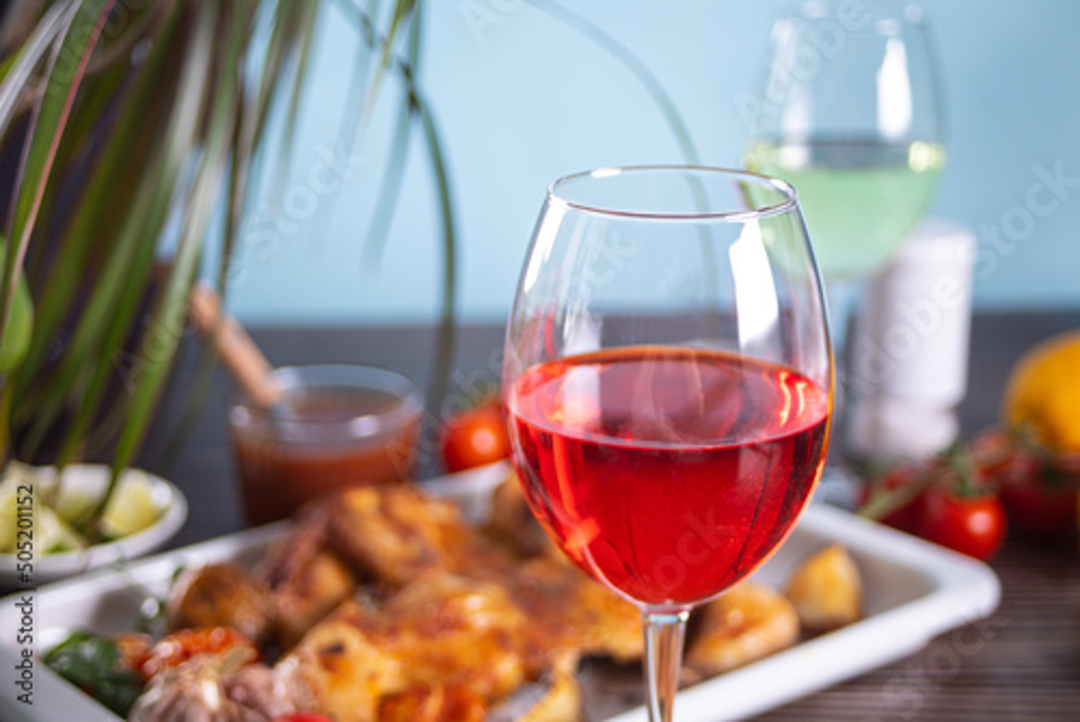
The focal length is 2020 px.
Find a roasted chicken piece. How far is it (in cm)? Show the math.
Pixel: (396, 532)
Edge pixels: (329, 524), (471, 541)
Size in the image = sqrt((471 - 329)^2 + (541 - 524)^2) = 143 px
Real size: about 5.4 cm
Depth = focal length * real size / size in the image = 2020 * 5.4 / 143 = 76.3 cm
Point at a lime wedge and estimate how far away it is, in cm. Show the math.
Pixel: (130, 506)
Edge pixels: (113, 537), (145, 476)
Size in the image = sqrt((145 - 113)^2 + (537 - 476)^2) = 69 px
Real size: about 2.7 cm
Depth = focal length * real size / size in the image = 2020 * 2.7 / 69 = 79.0 cm
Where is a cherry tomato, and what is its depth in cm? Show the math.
Pixel: (193, 647)
Edge pixels: (143, 662), (245, 636)
Size in the image = sqrt((245 - 143)^2 + (662 - 636)^2) = 105 px
Real size: about 3.6 cm
Depth = focal length * real size / size in the image = 2020 * 3.6 / 105 = 69.3 cm
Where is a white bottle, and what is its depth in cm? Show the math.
Pixel: (912, 346)
Edge pixels: (886, 459), (942, 221)
Size in the image = sqrt((942 - 886)^2 + (459 - 221)^2) = 244 px
Real size: about 10.7 cm
Depth = focal length * real size / size in the image = 2020 * 10.7 / 244 = 88.6 cm
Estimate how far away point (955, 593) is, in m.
0.715
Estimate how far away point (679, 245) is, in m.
0.525
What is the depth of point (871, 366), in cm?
90.2
